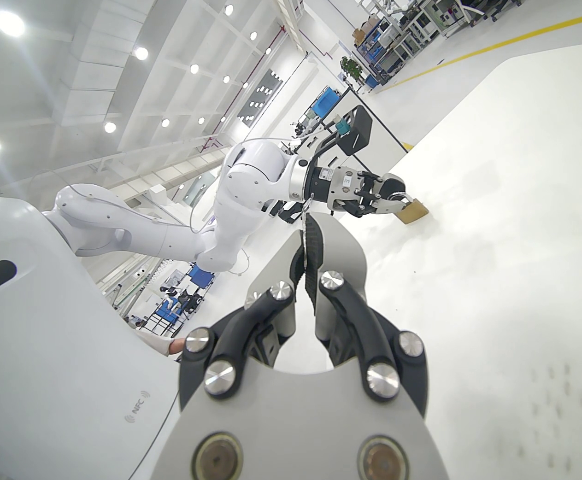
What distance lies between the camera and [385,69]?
4683 millimetres

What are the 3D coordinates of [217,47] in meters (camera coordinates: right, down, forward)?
(-1.438, -3.751, 3.916)

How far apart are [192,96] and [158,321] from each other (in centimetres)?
481.6

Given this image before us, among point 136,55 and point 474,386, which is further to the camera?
point 136,55

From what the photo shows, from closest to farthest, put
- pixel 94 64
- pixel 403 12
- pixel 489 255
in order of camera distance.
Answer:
pixel 489 255
pixel 94 64
pixel 403 12

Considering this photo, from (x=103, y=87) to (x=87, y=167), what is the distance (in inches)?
55.57

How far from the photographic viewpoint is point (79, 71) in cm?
227.3

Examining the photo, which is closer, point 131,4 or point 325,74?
point 131,4

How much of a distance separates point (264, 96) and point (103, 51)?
3799 millimetres

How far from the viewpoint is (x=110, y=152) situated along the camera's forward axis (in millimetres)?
3619

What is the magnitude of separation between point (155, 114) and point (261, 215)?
4.825 metres

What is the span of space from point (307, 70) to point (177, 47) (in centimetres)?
326.9

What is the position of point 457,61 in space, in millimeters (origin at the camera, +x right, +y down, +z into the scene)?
(2199, -2348, 2557)

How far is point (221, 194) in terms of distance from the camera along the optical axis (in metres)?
0.379

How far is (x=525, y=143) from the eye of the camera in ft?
0.852

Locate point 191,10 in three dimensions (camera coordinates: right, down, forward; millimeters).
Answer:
(-1523, -3485, 2912)

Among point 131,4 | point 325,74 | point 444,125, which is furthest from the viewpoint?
point 325,74

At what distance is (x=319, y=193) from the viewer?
350 mm

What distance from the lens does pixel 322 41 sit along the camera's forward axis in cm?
501.9

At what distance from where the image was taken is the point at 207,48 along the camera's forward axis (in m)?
3.744

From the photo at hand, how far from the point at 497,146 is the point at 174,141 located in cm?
591.6

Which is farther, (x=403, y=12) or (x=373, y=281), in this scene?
(x=403, y=12)

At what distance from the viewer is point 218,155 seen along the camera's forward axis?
5874 mm
